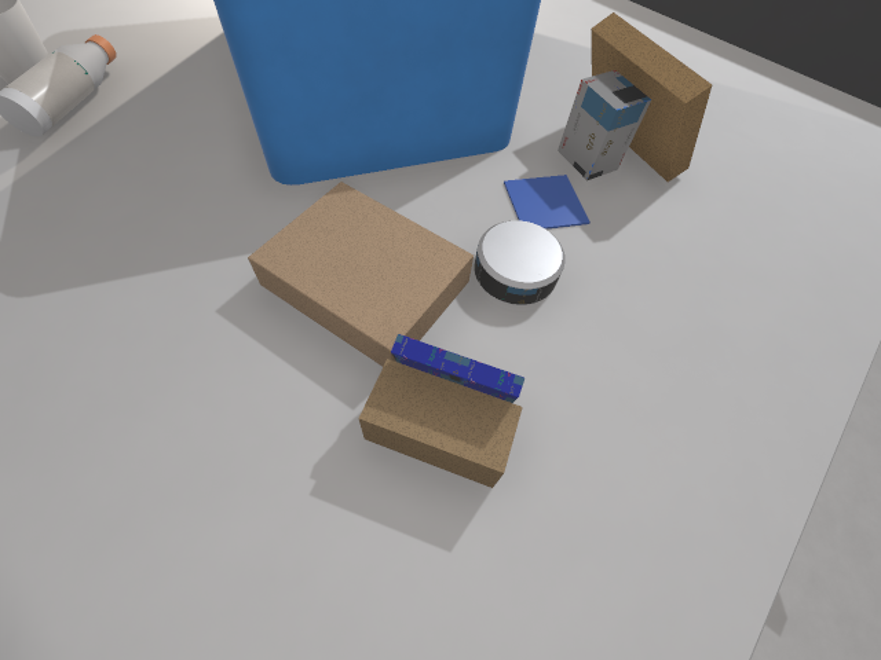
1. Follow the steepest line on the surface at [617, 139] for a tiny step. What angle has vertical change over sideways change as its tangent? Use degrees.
90
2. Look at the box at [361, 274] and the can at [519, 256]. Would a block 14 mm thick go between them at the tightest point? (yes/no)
No
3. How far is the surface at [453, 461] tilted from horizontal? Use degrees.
89
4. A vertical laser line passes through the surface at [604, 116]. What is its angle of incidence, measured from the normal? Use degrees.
89
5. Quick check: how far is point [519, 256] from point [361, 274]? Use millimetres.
149
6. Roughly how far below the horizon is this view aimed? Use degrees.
59
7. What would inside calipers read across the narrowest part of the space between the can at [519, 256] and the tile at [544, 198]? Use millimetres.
16
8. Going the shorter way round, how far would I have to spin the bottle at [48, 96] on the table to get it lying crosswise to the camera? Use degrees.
76
